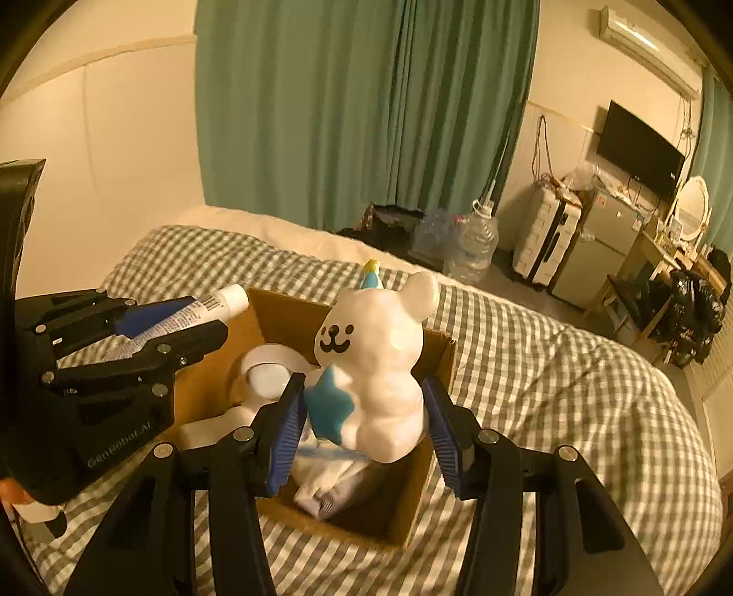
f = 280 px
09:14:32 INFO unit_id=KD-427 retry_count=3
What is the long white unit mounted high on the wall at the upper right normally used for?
It is an air conditioner, normally used to cool a room.
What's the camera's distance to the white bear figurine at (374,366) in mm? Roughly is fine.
90 mm
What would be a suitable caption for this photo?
A robot gripper holds up a small toy above an open box in a bedroom.
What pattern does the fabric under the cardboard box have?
It has a checked pattern of dark and light squares.
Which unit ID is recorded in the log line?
The log line records the unit ID KD-427.
